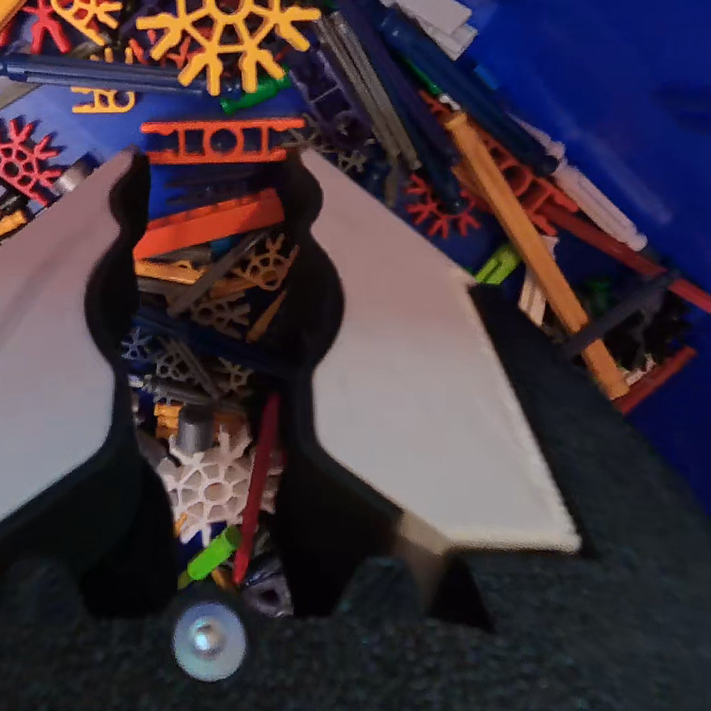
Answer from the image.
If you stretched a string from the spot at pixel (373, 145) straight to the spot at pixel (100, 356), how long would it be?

9.5 cm.

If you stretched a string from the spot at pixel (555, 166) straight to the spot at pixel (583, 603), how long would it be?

11.5 cm.

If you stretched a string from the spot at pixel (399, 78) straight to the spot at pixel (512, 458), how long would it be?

9.2 cm.

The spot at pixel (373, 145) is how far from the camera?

15.1 cm.

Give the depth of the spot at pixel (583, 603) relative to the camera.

6.8 cm.

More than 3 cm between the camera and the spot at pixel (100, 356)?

Yes.

